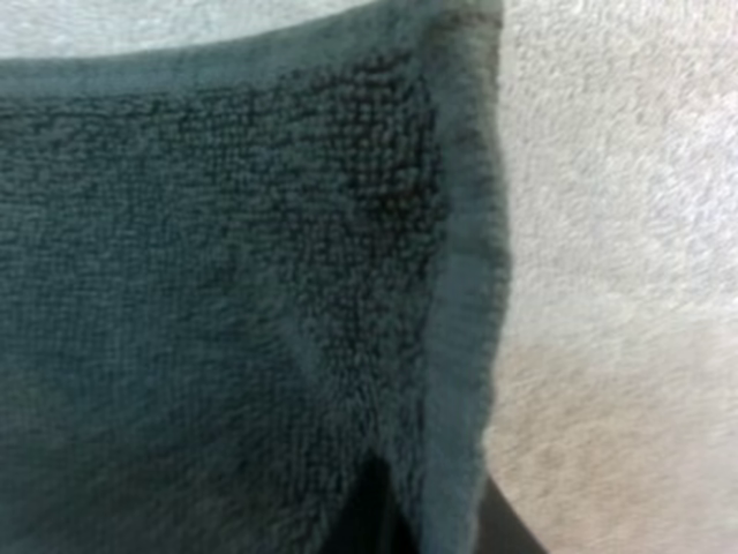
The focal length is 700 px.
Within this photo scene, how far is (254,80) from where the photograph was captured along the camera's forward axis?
0.161m

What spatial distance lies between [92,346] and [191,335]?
0.99 inches

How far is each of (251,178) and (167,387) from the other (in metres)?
0.056

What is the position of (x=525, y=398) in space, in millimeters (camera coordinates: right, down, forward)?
(41, 31, 196)

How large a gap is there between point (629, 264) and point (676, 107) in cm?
4.6

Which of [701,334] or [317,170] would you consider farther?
[701,334]

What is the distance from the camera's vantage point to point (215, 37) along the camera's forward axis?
0.551 feet

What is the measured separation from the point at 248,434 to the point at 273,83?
83 millimetres

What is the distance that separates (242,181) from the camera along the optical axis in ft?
0.542

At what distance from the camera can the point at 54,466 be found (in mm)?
176

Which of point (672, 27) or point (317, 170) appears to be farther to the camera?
point (672, 27)

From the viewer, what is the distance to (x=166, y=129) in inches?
6.48

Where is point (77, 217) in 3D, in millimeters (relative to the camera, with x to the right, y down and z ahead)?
(-73, -17, 172)

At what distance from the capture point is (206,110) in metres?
0.163

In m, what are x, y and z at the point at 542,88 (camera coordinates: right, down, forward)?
(0.044, -0.053, 0.189)

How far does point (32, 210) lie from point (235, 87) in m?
0.057

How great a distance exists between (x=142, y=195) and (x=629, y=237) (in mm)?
131

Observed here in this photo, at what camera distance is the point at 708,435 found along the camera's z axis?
0.695ft

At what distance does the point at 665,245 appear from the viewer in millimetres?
202

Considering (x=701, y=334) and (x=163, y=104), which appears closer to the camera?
(x=163, y=104)

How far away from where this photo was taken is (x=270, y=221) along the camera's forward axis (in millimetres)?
164
